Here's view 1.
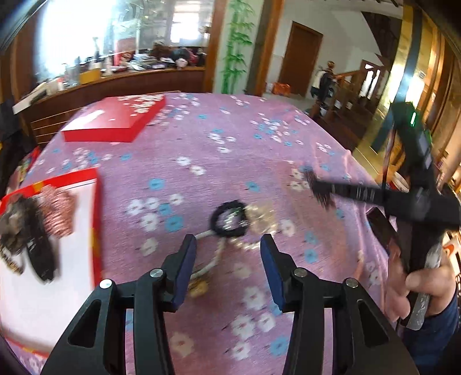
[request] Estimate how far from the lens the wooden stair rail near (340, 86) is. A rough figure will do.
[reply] That's 212cm.
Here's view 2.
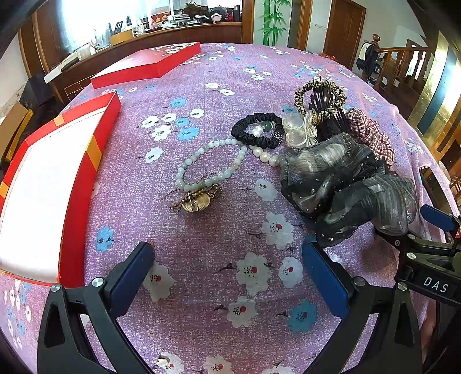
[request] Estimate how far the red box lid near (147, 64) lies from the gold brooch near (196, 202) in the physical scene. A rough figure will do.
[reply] roughly 34cm
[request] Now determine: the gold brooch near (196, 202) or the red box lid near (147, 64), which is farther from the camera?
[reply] I'd go with the red box lid.
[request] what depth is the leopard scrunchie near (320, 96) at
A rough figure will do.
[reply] Around 15cm.
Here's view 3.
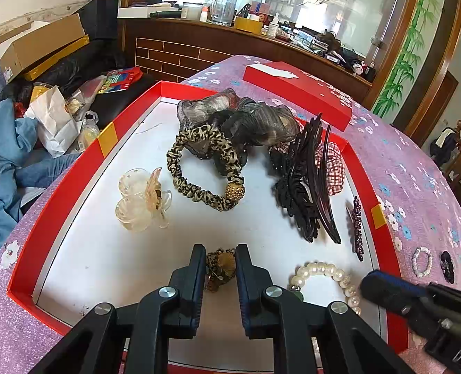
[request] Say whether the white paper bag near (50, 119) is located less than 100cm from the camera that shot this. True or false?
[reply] true
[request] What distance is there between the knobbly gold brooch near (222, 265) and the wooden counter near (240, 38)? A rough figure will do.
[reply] ~83cm
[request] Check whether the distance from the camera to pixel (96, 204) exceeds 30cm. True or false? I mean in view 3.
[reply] false
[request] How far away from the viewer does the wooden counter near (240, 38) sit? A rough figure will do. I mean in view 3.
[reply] 67cm.
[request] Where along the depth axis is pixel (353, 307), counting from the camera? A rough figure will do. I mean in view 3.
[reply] Close to 13cm.
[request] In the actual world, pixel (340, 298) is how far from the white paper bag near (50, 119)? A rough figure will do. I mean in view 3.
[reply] About 78cm apart.
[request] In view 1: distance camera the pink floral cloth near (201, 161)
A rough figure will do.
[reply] I'd estimate 31cm.
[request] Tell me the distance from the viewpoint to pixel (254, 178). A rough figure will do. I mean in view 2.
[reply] It's roughly 15cm from the lens.
